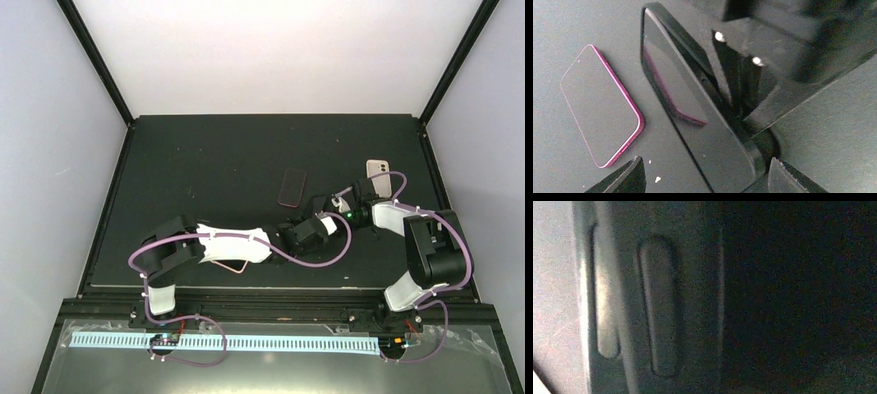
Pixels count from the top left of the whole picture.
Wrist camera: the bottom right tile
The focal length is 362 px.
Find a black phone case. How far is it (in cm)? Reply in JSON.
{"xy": [665, 305], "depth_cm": 5.0}
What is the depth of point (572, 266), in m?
0.185
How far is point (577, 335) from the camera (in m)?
0.210
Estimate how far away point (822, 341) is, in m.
0.089
